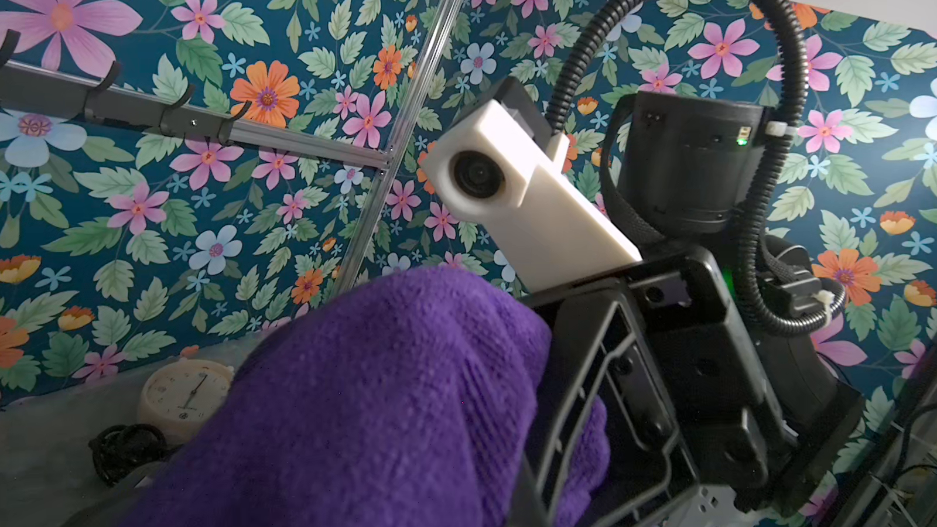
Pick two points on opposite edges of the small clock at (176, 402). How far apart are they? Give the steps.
True span ~ 11.9 cm
Edge pixels: (159, 429), (206, 360)
Span in pixels = sqrt((206 - 159)**2 + (429 - 360)**2) = 83 px
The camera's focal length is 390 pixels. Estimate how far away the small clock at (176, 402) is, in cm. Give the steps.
Depth = focal length * true span / span in pixels = 390 * 11.9 / 83 = 55.9 cm
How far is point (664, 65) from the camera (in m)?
0.764
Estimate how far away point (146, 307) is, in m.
0.623
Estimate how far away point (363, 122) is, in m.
0.839
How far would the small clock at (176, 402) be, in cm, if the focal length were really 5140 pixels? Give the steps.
Depth = focal length * true span / span in pixels = 5140 * 11.9 / 83 = 736.9 cm
